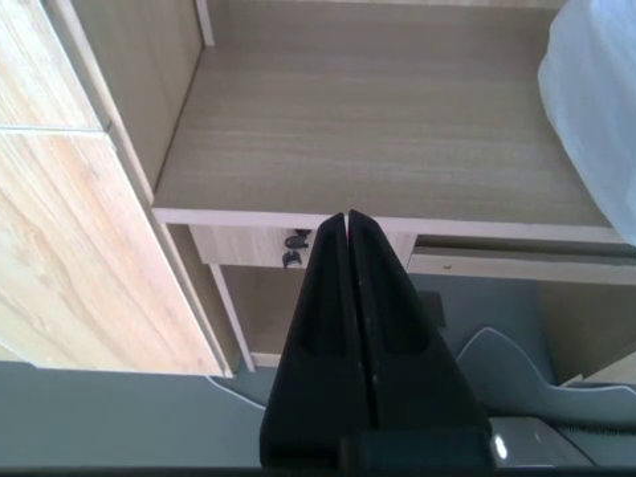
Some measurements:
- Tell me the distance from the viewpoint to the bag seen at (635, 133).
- 45.4 centimeters
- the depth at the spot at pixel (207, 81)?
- 63.0 centimeters
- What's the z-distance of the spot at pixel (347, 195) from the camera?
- 51.6 centimeters
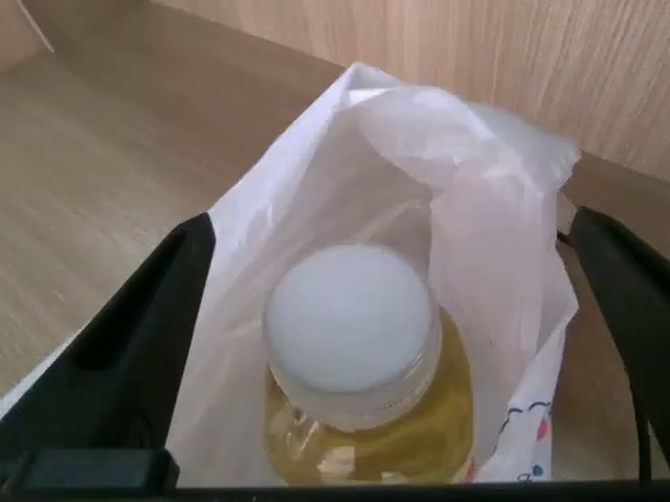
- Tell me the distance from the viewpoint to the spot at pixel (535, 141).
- 16.9 centimeters
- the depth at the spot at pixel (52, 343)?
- 31.3 centimeters
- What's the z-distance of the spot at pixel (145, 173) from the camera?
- 41.2 centimeters
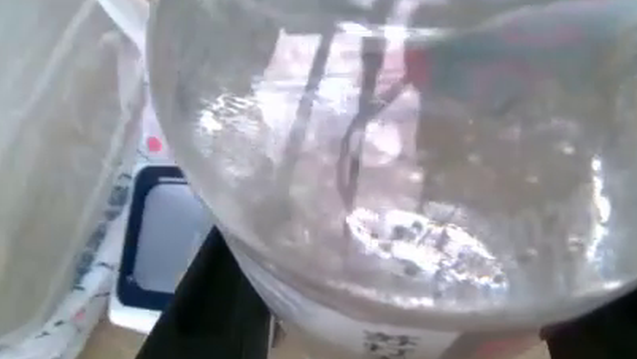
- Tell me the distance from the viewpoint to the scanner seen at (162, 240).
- 32.0 centimeters
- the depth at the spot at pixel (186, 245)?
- 31.4 centimeters
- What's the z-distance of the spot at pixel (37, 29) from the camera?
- 39.4 centimeters
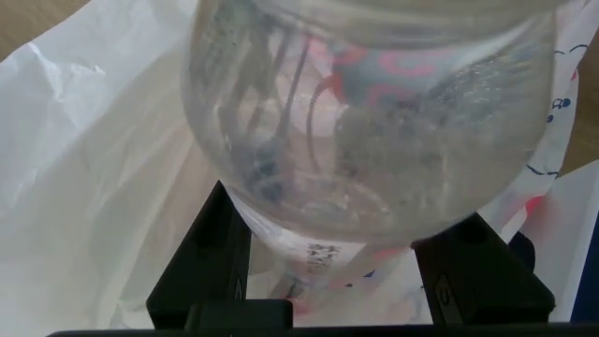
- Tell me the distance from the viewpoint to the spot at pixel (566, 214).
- 14.2 centimeters
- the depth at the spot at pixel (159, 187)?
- 21.3 centimeters
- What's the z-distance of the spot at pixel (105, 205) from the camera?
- 20.9 centimeters
